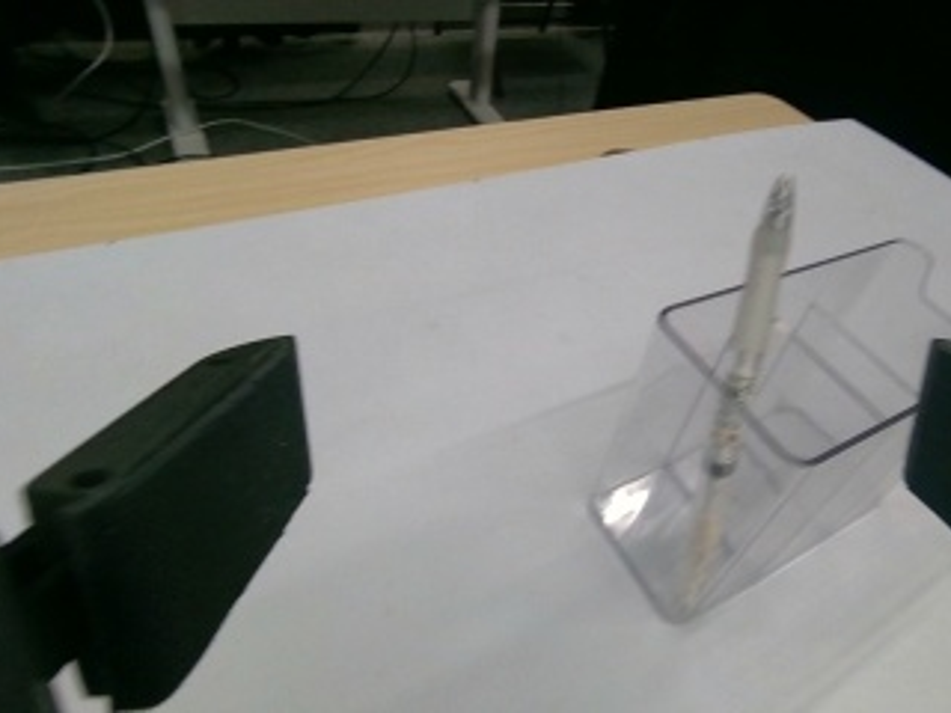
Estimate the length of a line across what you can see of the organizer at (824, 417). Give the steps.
Real size: about 15.3 cm
Opposite edges: (599, 518), (935, 304)
Apparent size = sqrt((935 - 599)^2 + (518 - 304)^2) = 398 px
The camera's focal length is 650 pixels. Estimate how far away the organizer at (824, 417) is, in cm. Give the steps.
Depth = focal length * real size / apparent size = 650 * 15.3 / 398 = 25.0 cm
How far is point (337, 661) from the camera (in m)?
0.202
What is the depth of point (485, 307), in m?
0.327
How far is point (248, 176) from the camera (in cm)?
40.1
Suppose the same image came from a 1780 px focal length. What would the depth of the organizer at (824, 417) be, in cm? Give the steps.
Depth = focal length * real size / apparent size = 1780 * 15.3 / 398 = 68.4 cm
